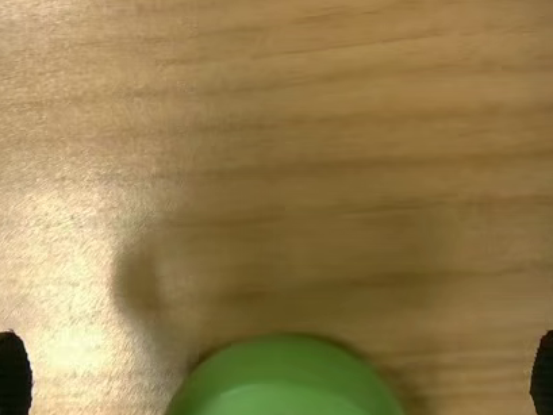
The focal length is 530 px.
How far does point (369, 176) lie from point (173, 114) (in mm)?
44

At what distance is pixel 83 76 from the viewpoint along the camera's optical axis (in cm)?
11.1

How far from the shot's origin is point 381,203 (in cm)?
11.1

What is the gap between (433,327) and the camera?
11.6 cm

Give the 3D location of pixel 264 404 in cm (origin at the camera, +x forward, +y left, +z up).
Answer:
(10.0, 0.2, -3.7)

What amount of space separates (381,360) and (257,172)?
0.050 metres

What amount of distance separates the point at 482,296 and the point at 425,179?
0.028 m

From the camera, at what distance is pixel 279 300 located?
4.62 inches

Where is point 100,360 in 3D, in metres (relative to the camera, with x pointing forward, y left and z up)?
(0.123, 0.040, -0.035)

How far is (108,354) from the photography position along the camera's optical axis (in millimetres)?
123

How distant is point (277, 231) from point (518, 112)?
56 mm

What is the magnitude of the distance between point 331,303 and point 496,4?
71 mm

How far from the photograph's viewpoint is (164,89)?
110 millimetres

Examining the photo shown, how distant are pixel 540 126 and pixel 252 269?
6.7 centimetres

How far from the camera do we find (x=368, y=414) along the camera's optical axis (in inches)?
3.96

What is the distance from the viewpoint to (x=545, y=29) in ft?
0.335

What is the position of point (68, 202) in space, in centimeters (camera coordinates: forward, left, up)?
(11.7, 4.6, 0.1)

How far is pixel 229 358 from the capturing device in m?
0.110
